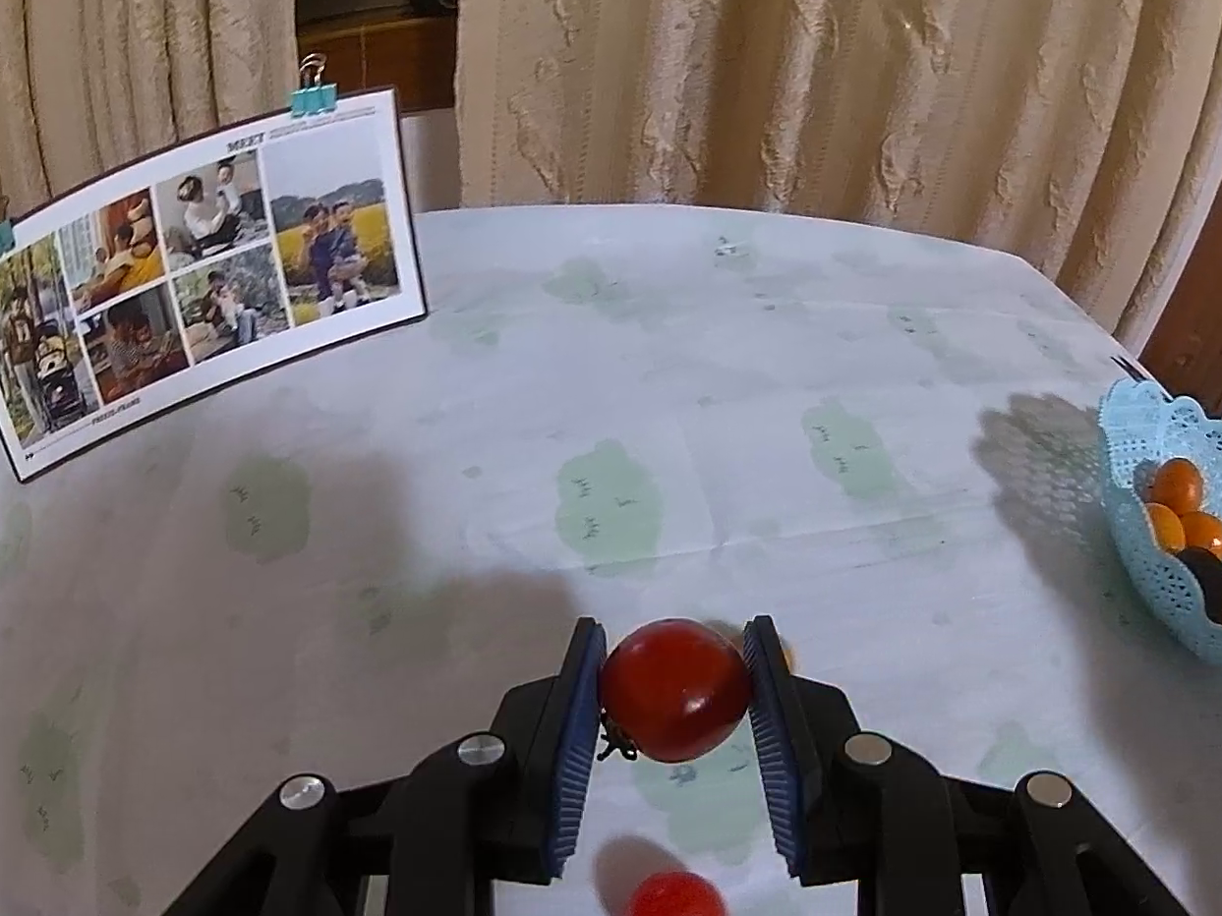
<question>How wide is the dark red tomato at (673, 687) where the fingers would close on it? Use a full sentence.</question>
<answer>The dark red tomato at (673, 687) has a width of 1.1 inches.</answer>
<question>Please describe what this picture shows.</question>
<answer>A two-jawed gripper is over a table covered with a pale, green-patterned cloth, with a red tomato between its jaws, a photo display on the left, a light blue basket of small fruits on the right and beige curtains behind.</answer>
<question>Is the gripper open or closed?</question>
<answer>Closed around a tomato.</answer>
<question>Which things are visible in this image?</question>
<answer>A gripper, red tomatoes, a light blue basket with orange fruits, a photo display with teal clips, a patterned tablecloth and beige curtains are visible.</answer>
